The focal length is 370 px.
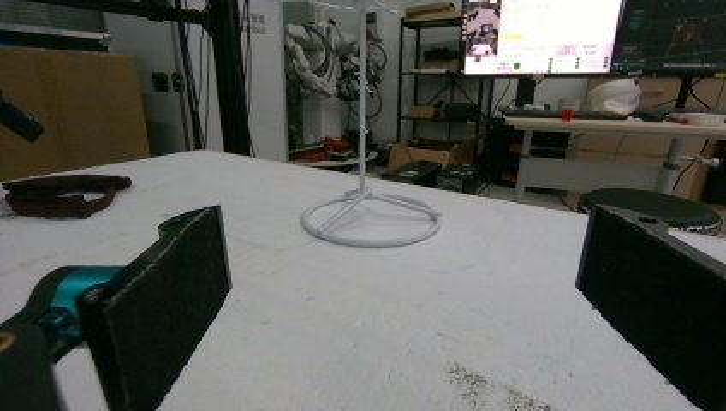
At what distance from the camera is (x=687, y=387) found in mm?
69

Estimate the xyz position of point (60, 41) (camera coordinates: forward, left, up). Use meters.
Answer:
(1.814, 1.483, 0.800)

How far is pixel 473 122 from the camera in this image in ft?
10.589

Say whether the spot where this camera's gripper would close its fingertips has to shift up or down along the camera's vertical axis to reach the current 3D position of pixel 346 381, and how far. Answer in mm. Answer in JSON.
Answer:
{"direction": "down", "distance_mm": 77}

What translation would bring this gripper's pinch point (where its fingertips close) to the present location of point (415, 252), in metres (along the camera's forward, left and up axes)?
(0.193, -0.034, -0.033)

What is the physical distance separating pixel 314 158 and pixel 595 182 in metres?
2.209

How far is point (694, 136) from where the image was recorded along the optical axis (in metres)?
1.178

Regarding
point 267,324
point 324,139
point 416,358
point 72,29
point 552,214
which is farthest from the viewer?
point 324,139

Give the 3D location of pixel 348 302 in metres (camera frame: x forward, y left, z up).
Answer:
(0.238, 0.009, -0.062)

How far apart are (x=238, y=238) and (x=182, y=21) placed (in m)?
1.332

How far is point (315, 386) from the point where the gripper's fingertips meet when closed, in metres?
0.103

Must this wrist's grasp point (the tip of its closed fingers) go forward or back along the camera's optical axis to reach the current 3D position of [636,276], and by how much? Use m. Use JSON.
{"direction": "back", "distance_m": 0.034}

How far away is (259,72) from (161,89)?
61.9 cm

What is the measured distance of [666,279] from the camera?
0.235ft

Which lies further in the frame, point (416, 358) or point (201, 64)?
point (201, 64)

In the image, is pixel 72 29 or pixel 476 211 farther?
pixel 72 29

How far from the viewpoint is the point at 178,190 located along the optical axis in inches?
18.30

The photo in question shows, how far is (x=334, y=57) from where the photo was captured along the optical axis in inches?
130.95

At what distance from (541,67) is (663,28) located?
44.4 cm

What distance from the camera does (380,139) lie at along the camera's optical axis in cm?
388.2

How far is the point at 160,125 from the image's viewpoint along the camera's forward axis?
2351mm

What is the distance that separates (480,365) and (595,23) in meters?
1.748

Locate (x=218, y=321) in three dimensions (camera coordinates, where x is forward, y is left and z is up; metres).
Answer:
(0.217, 0.084, -0.068)

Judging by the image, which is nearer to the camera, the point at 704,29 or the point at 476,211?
the point at 476,211

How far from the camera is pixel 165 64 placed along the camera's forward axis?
7.156 ft

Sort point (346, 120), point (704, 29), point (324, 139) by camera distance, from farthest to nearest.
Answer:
point (346, 120) → point (324, 139) → point (704, 29)

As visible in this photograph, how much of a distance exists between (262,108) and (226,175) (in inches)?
87.82
